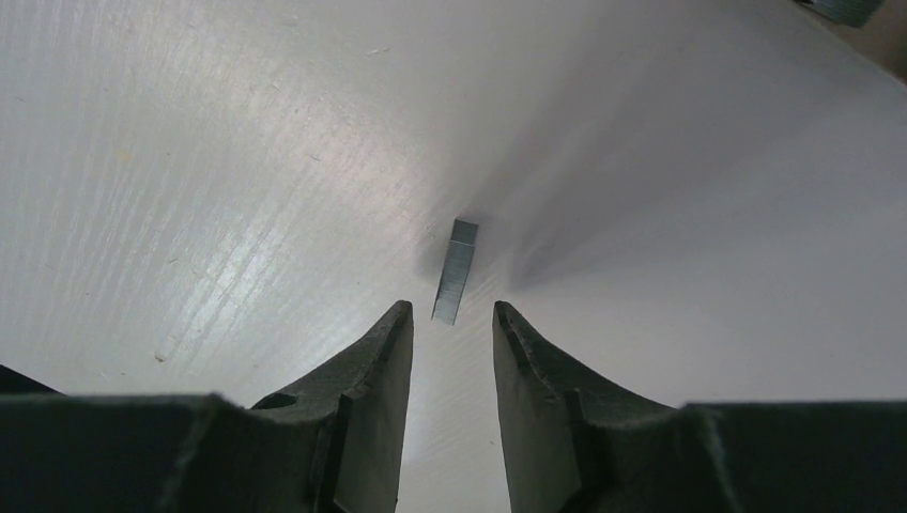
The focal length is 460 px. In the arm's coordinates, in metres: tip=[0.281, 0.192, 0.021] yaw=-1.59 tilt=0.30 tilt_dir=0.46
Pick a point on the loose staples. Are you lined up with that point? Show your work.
Loose staples: at (456, 268)
Spot straight below the gripper: (454, 298)
Offset right in the image ≈ 0.000 m
Offset up in the image ≈ 0.012 m
Image right, in the arm's axes = (cos(yaw), sin(yaw)) = (cos(-1.59), sin(-1.59)) = (-0.019, -1.000)
Image up, in the arm's axes = (-sin(yaw), cos(yaw)) = (1.000, -0.019)
Move = offset right * image right + offset up * image up = 0.000 * (-0.019, -1.000) + 0.012 * (1.000, -0.019) = (0.012, 0.000) m
New position = tip + move = (0.281, 0.192) + (0.012, 0.000) = (0.293, 0.192) m
Distance to move = sqrt(0.012^2 + 0.000^2) = 0.012 m
Lined up (within 0.02 m)? 0.012 < 0.02, so yes
